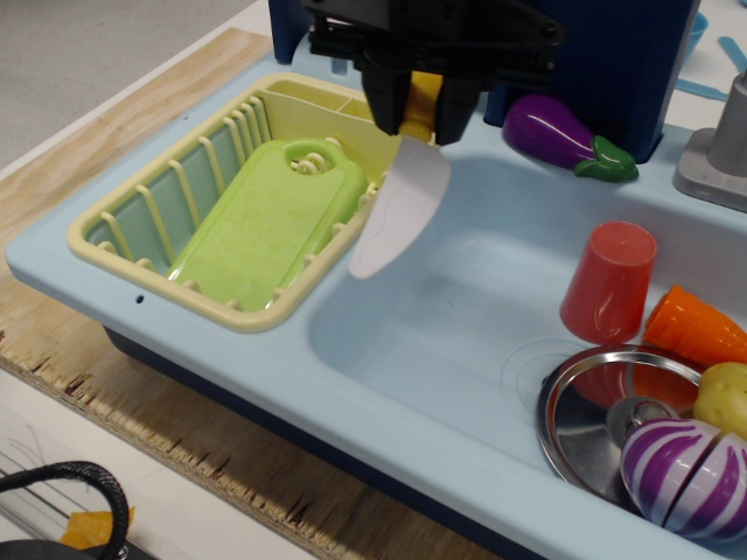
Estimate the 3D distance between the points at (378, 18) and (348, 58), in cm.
3.1
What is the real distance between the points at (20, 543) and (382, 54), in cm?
23.5
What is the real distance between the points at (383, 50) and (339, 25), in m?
0.03
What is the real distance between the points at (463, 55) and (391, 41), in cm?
3.0
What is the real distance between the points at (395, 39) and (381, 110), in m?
0.03
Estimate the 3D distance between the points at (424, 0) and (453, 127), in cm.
7.0
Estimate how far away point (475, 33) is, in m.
0.27
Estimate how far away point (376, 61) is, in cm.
28.4
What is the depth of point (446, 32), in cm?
26.3
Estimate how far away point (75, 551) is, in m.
0.27
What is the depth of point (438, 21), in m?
0.26
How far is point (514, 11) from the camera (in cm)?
27.1
